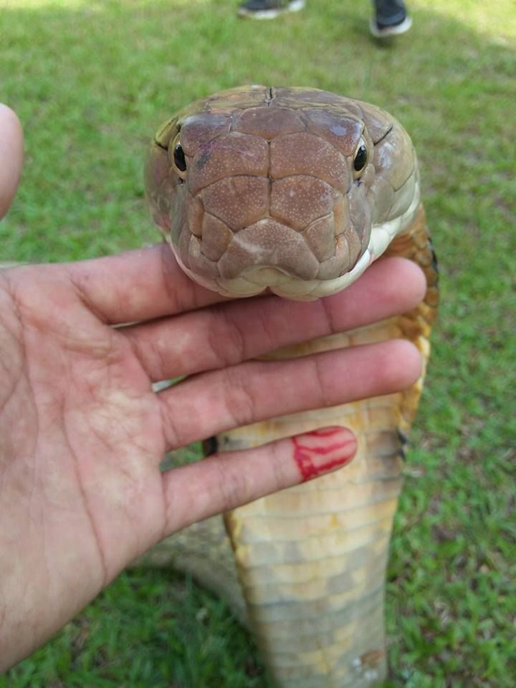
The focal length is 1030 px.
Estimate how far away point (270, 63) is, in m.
2.480
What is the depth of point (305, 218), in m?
0.823
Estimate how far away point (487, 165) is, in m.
2.077
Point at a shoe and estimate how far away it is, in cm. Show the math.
Pixel: (389, 28)
Opposite edges: (369, 30), (411, 24)
Span in the image = sqrt((411 - 369)^2 + (30 - 24)^2) = 42 px
Physical span ≈ 11.0 cm
Distance from the camera = focal length * physical span / span in the image = 1030 * 11.0 / 42 = 269.8 cm
